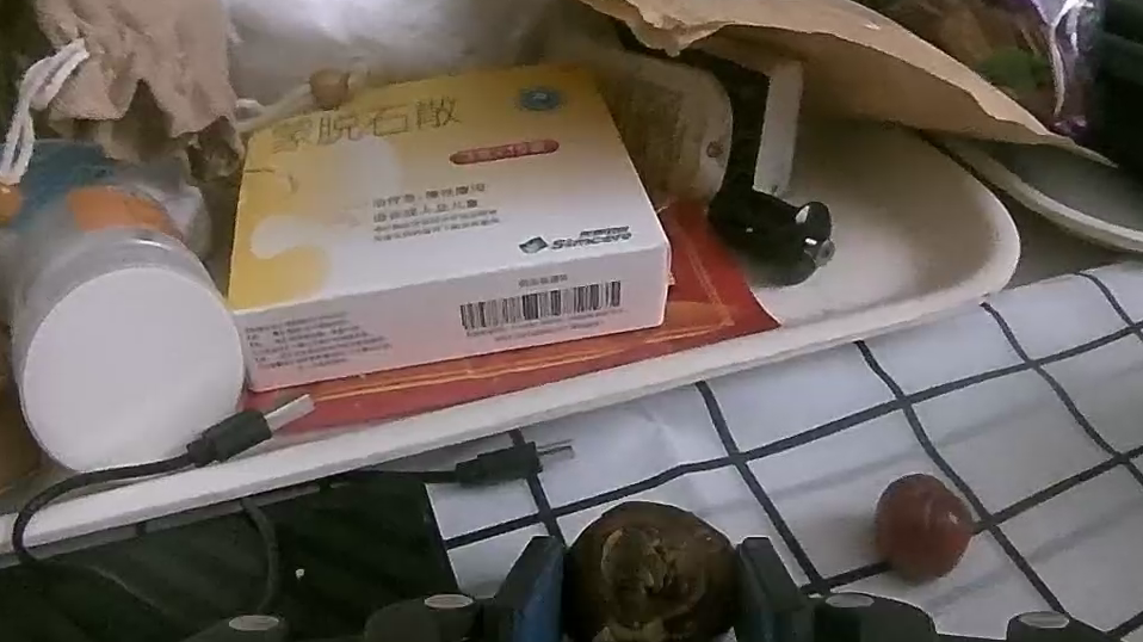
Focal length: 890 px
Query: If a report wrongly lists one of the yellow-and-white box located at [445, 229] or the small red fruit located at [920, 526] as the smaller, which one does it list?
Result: the yellow-and-white box
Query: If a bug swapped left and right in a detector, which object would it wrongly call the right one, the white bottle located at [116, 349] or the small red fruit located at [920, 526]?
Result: the white bottle
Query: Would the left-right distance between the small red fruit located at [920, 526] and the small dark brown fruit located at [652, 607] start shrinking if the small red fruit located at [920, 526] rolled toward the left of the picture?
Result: yes
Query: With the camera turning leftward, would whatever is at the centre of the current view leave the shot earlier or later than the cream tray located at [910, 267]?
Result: later
